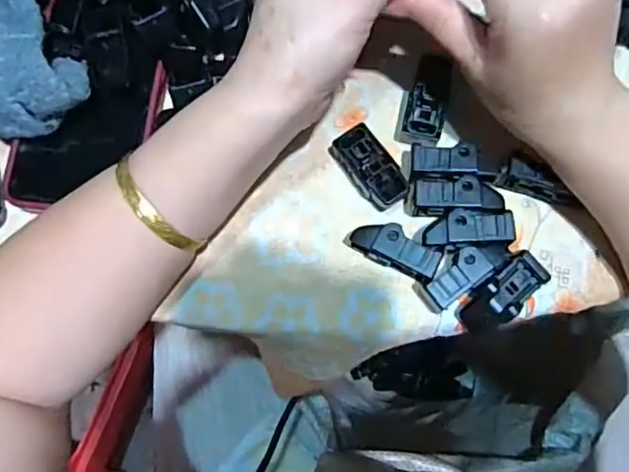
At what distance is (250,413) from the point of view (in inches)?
21.84

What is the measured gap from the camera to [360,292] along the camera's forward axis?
32.2 centimetres

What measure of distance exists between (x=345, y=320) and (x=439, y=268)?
58 mm

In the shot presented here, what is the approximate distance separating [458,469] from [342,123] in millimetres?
325

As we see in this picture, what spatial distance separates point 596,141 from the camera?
27.5cm

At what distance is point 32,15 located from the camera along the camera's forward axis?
1.066 ft

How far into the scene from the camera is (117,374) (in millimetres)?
931

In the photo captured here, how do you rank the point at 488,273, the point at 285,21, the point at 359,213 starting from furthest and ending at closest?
the point at 359,213
the point at 488,273
the point at 285,21

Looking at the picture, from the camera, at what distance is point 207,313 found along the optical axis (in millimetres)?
320

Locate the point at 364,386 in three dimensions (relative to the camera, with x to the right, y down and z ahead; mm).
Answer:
(87, 264, 1026)

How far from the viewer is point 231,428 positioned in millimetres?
548

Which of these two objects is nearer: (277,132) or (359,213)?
(277,132)

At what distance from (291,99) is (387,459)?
35.4 centimetres

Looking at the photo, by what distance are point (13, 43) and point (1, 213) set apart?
94 mm

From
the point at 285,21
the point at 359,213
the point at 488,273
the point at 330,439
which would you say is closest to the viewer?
the point at 285,21

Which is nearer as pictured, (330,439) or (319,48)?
(319,48)

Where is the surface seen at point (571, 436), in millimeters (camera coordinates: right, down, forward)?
(238, 186, 535)

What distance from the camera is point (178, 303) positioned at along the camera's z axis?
322 millimetres

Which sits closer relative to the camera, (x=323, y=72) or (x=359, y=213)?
(x=323, y=72)

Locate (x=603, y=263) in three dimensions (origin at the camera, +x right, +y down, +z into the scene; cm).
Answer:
(16.1, 1.5, 32.1)

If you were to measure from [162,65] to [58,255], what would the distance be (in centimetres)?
12.9

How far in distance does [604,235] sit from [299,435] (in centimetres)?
35.6

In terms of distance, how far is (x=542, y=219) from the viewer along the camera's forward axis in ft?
1.07
